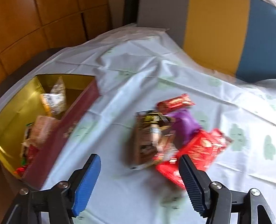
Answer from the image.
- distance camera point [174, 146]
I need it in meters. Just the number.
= 0.238
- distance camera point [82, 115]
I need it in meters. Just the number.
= 0.287
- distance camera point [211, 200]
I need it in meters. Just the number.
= 0.060
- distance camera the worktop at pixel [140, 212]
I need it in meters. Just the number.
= 0.168
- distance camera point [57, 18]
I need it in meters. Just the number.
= 0.805
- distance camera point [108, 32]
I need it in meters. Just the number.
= 0.787
